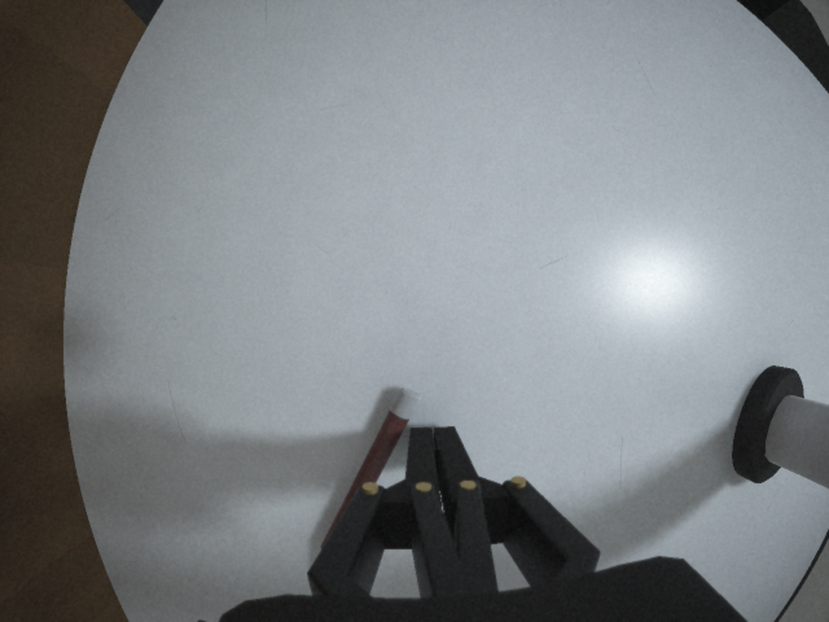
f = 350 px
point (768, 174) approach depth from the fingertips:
1.6 cm
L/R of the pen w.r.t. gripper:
left
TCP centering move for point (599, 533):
right 10.2 cm, down 7.3 cm
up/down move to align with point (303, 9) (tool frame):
up 23.6 cm
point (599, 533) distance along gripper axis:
0.7 cm
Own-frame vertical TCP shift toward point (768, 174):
up
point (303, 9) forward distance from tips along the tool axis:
0.9 cm
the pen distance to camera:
14.1 cm
